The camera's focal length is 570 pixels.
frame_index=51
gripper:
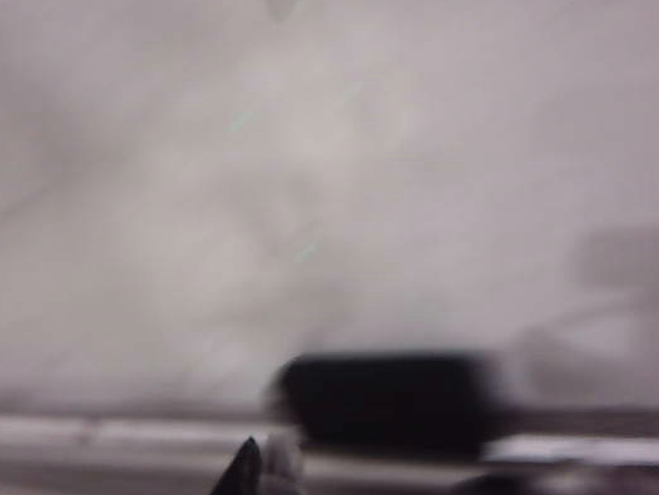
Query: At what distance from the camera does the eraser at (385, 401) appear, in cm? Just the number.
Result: 36
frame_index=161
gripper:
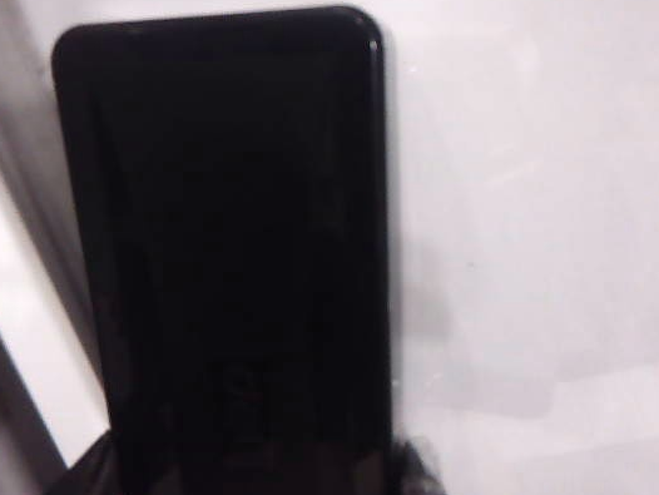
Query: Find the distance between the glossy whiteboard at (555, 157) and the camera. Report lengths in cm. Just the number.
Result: 10
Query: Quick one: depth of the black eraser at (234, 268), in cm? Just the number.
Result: 10
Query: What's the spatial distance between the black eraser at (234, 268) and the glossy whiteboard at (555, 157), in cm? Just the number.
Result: 6
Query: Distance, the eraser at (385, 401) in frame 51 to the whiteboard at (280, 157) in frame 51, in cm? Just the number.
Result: 17
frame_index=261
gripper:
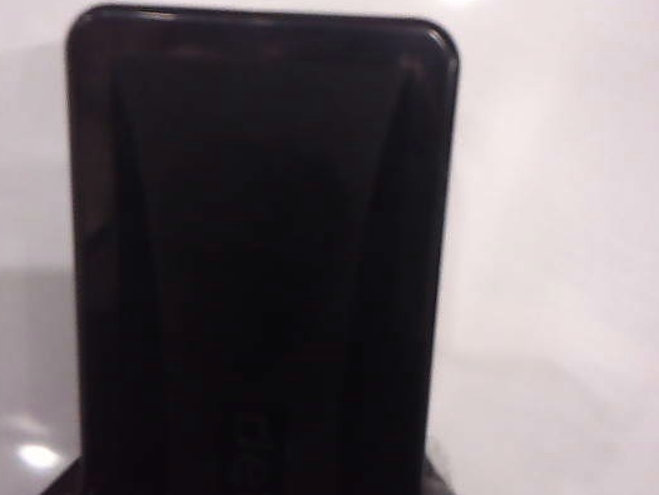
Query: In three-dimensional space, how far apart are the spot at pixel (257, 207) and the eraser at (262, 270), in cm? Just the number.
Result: 1
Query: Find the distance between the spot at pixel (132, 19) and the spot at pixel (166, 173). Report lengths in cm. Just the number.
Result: 2
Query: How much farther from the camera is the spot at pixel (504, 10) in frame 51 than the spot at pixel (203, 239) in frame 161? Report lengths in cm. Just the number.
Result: 13
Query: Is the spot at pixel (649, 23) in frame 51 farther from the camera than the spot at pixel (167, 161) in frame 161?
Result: Yep
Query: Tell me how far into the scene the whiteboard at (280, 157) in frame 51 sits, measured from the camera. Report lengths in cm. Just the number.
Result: 30
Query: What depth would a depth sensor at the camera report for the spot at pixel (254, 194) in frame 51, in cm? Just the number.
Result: 32
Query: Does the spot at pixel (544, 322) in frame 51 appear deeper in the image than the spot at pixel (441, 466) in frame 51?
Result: Nope
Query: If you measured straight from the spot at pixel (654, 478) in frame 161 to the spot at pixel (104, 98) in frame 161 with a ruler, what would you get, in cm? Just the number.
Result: 13
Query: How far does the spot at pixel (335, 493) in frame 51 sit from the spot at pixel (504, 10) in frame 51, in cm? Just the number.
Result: 29
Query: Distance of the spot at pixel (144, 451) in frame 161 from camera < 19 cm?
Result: Yep
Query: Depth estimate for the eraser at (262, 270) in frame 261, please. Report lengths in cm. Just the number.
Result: 8
